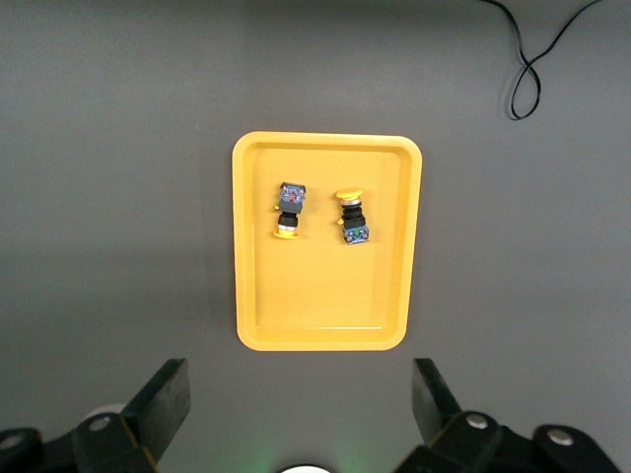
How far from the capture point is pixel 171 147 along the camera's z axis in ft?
1.78

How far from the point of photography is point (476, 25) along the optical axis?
1.721 feet

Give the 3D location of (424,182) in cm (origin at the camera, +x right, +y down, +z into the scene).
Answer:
(16.0, -8.3, 57.5)

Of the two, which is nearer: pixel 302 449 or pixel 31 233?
pixel 31 233

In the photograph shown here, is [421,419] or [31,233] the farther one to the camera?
[31,233]

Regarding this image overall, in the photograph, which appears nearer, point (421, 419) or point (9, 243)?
point (421, 419)

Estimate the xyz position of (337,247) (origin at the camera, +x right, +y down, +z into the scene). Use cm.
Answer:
(3.0, 1.5, 59.2)

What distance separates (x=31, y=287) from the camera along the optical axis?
58.2 centimetres

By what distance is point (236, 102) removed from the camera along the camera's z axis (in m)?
0.53

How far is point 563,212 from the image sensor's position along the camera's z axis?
23.55 inches

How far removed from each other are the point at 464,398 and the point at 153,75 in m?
0.72

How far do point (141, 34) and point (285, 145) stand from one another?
0.24 m

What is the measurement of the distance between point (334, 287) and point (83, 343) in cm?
41.5

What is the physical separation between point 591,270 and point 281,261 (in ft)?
1.67

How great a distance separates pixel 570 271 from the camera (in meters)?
0.62

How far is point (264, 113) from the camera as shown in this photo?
1.767 ft

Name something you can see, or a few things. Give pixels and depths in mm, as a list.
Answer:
- yellow tray (325, 297): 611 mm

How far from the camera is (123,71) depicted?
516 millimetres
